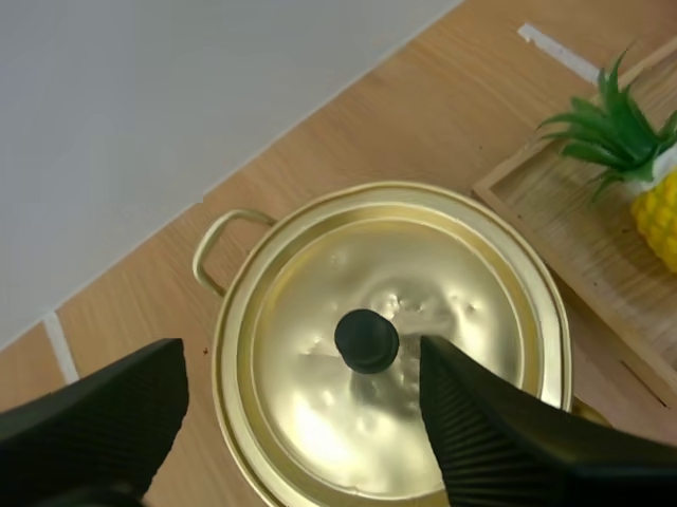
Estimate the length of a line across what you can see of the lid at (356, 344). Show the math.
True span ≈ 17.1 cm
Opposite edges: (216, 344), (569, 344)
Apparent span = 569 − 216 = 353 px
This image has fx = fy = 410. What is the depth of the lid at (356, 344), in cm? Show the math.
Distance = focal length × true span / apparent span = 410 × 17.1 / 353 = 19.9 cm
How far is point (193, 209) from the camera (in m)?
0.347
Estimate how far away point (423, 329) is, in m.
0.194
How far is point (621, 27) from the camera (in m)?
0.301
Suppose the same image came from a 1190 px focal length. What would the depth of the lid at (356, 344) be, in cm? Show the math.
Distance = focal length × true span / apparent span = 1190 × 17.1 / 353 = 57.6 cm
